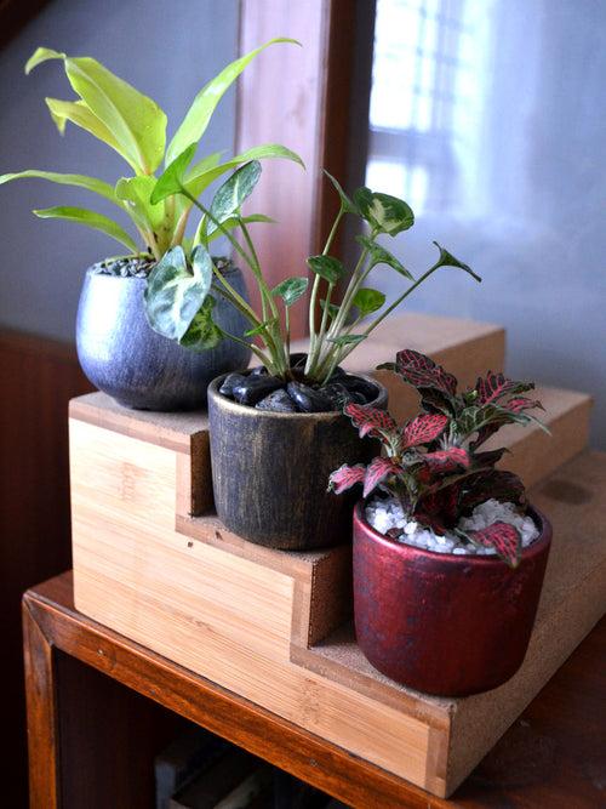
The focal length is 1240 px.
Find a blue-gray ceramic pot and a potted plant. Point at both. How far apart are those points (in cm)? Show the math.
Blue-gray ceramic pot: at (146, 349), depth ≈ 62.5 cm
Potted plant: at (286, 387), depth ≈ 59.1 cm
Offset in the image plane ≈ 7.4 cm
Depth offset = 62.5 - 59.1 = 3.4 cm
Distance = √(offset in the image plane² + depth offset²) = √(7.4² + 3.4²) = 8.1 cm
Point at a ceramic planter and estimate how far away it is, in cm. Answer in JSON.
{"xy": [444, 610], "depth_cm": 53.5}
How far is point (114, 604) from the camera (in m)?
0.69
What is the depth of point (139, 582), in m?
0.67
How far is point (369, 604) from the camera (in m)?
0.56
